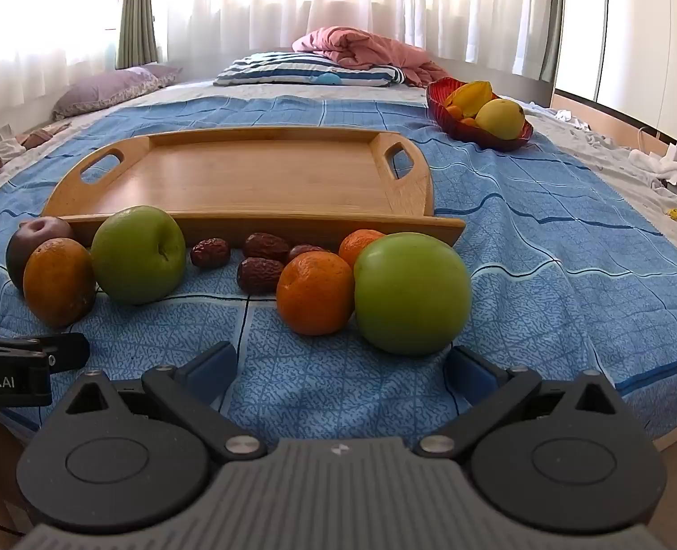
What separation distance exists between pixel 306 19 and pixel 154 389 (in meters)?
1.824

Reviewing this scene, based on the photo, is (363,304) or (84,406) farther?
(363,304)

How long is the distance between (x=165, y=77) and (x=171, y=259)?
66.10 inches

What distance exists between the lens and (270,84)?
1.056 metres

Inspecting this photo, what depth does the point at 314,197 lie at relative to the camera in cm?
27.5

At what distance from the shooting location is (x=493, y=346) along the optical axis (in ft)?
0.498

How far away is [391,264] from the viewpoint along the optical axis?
13.9cm

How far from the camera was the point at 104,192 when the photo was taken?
0.280m

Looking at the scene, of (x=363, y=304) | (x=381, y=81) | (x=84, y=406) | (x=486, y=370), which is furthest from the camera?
(x=381, y=81)

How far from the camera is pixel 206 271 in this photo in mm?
198

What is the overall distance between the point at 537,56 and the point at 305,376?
6.732 ft

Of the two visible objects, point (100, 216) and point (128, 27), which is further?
point (128, 27)

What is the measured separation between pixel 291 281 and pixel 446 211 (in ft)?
0.587

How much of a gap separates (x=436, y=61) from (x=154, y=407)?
6.084ft

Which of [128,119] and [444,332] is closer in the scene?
[444,332]

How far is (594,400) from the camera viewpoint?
0.064 m

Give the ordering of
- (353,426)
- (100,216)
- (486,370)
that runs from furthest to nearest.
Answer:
1. (100,216)
2. (353,426)
3. (486,370)

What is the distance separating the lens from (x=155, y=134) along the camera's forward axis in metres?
0.391

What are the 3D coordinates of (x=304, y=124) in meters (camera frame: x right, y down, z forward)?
(-0.057, -0.248, 0.510)

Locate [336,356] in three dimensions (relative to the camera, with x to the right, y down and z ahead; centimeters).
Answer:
(-0.1, 3.8, 15.2)

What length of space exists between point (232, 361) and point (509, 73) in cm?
197.7

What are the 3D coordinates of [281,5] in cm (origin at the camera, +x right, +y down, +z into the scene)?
(-29.7, -137.1, 127.0)

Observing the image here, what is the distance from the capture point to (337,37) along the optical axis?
974 millimetres
